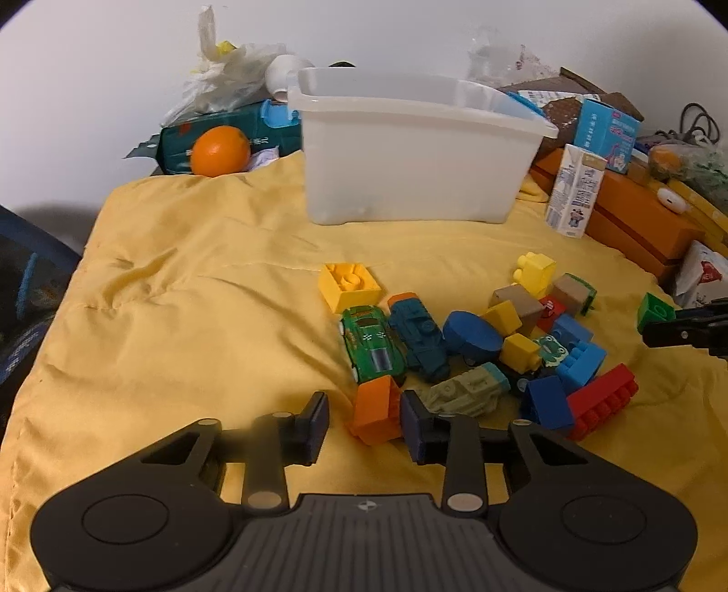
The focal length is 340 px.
- is there an orange block here
Answer yes or no.
- yes
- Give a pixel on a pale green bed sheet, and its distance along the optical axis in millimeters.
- I can't find the pale green bed sheet in this picture.
